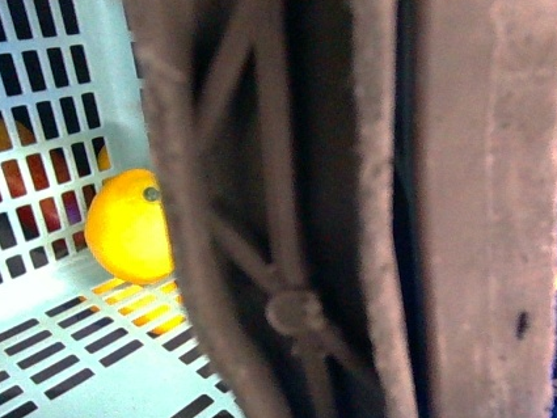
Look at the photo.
At what distance from the camera does the lemon located at (129, 228) appear (cm)? Roughly is fine.
The depth at the lemon located at (129, 228) is 29 cm.
At what distance from the camera does the spot at (127, 410) appear (cm)? Roughly is fine.
The depth at the spot at (127, 410) is 24 cm.
At what distance from the camera does the spot at (127, 299) appear (cm)? Roughly is fine.
The depth at the spot at (127, 299) is 32 cm.
At what distance from the camera does the spot at (28, 243) appear (cm)? Roughly is fine.
The depth at the spot at (28, 243) is 31 cm.
At what distance from the camera does the spot at (134, 290) appear (cm)? Roughly is fine.
The depth at the spot at (134, 290) is 33 cm.
At what distance from the camera does the spot at (87, 163) appear (cm)? Roughly is fine.
The depth at the spot at (87, 163) is 31 cm.
Measure how far the lemon located at (129, 228) and the spot at (87, 163) are from each other. I need it in cm. Roughly is fine.
The vector from the lemon located at (129, 228) to the spot at (87, 163) has a length of 5 cm.
what's the real distance the spot at (211, 401) to the spot at (28, 243)
I need it in cm. Roughly is fine.
The estimated distance from the spot at (28, 243) to the spot at (211, 401) is 15 cm.
